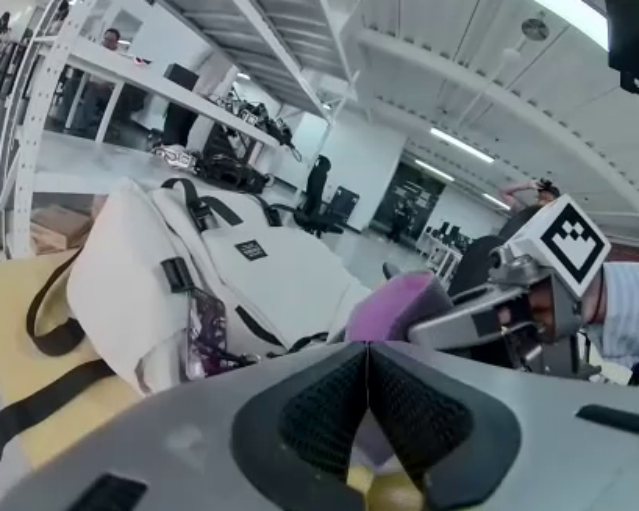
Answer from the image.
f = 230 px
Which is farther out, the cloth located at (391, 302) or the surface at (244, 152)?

The surface at (244, 152) is the more distant one.

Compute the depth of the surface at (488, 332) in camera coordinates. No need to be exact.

Close to 156 mm.

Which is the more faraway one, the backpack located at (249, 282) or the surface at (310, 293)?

The surface at (310, 293) is the farther one.

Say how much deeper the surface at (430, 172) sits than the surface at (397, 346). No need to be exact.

Roughly 4140 mm farther from the camera.

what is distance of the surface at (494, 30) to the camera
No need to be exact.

That's 1188 mm.

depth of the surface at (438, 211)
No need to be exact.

Close to 4342 mm.

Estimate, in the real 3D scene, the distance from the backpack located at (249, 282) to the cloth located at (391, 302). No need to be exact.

Around 152 mm.

